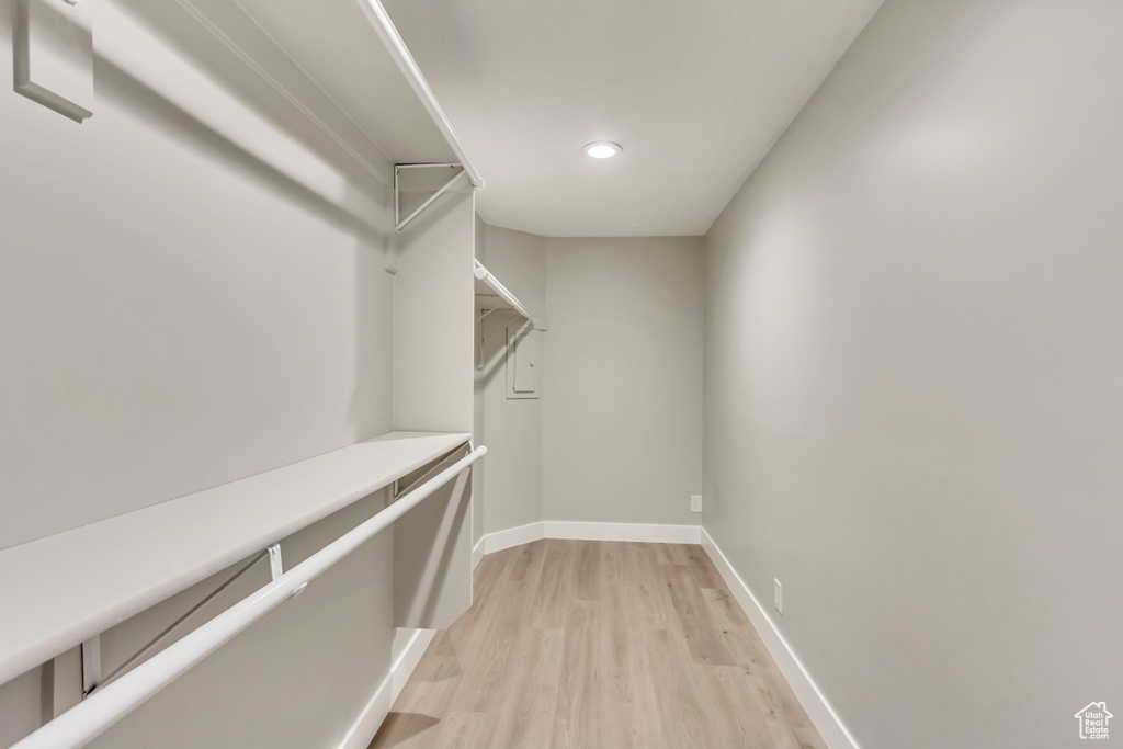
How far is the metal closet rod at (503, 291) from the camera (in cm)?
218.0
